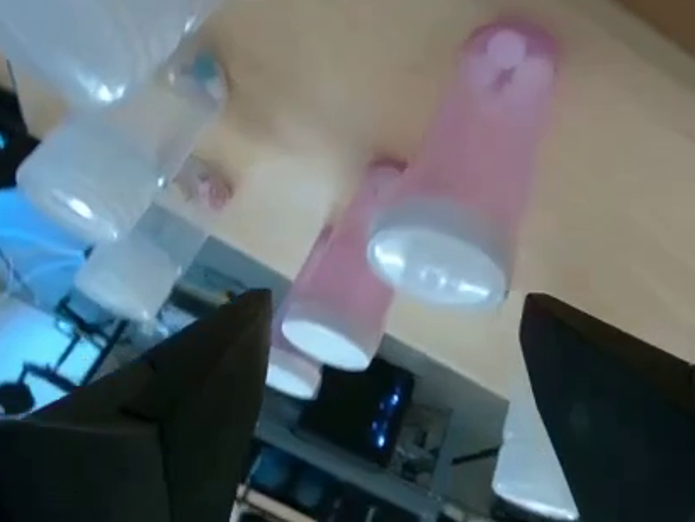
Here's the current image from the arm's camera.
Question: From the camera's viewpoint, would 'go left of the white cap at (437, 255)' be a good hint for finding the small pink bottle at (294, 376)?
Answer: yes

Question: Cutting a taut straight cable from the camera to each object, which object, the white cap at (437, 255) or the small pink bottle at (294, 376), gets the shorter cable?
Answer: the white cap

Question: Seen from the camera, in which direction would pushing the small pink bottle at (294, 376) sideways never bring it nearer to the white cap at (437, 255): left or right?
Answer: left

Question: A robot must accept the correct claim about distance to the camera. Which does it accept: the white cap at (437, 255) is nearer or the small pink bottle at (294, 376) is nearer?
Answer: the white cap is nearer

